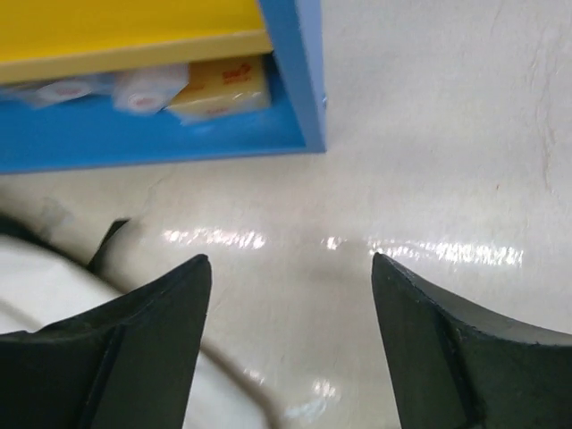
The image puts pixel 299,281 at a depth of 9.7 inches.
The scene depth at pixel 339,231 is 9.7 inches.
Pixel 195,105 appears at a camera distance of 9.1 inches.
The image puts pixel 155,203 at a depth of 10.6 inches.
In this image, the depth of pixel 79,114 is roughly 10.8 inches.
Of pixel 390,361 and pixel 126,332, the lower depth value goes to pixel 126,332.
